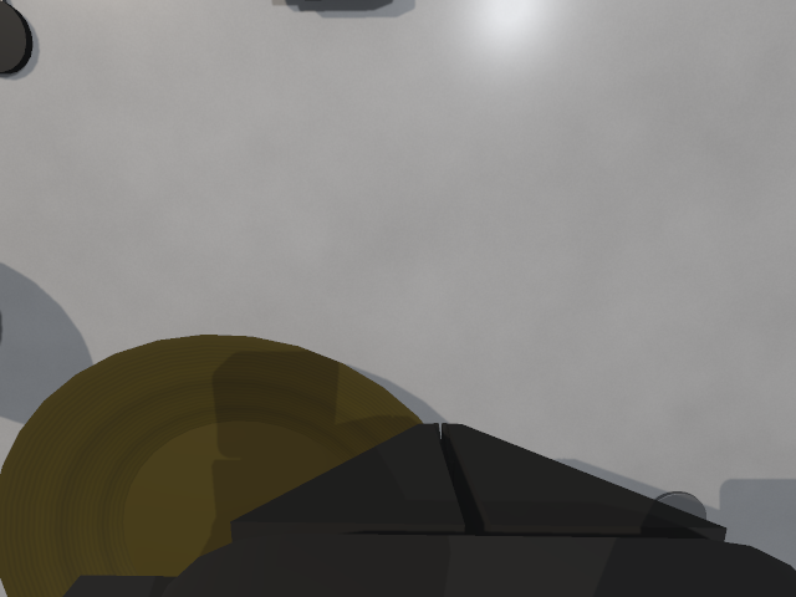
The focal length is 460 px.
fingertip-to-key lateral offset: Left by 0.138 m
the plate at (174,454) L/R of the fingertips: Left
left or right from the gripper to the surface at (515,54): Right
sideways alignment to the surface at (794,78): Right by 0.124 m
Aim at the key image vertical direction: Up
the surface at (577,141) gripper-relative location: Right by 0.053 m, then up by 0.076 m, then forward by 0.070 m
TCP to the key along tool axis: 0.068 m
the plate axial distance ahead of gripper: 0.065 m
